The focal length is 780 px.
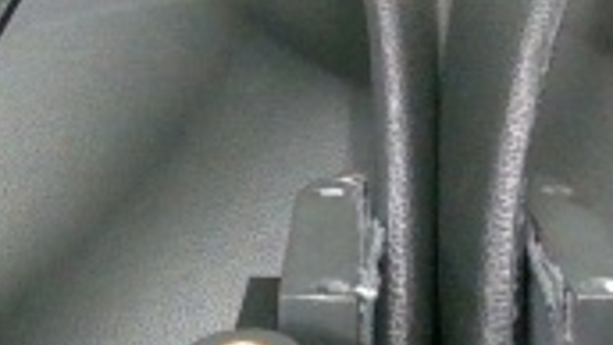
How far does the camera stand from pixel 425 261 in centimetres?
9.2

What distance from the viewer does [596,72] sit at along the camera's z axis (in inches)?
6.23

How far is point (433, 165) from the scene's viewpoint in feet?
0.325

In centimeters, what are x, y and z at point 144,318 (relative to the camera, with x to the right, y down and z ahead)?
(-2.7, 2.5, 13.5)

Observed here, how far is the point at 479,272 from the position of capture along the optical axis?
86 millimetres

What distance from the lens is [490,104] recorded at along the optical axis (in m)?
0.092

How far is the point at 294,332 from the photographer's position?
0.076m

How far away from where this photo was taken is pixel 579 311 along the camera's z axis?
2.82 inches

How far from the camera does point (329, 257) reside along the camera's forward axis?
0.081 m

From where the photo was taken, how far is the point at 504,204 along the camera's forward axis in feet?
0.284

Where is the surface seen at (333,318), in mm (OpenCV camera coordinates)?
(3, 14, 75)
